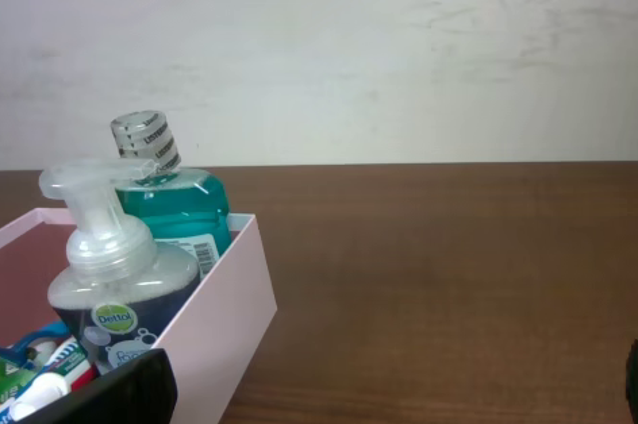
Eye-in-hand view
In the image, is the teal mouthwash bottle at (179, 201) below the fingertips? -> no
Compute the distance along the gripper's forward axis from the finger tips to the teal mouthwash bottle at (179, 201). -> 0.181 meters
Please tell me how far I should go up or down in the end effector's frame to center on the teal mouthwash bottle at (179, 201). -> down 0.038 meters
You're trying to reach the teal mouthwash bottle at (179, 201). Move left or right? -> left
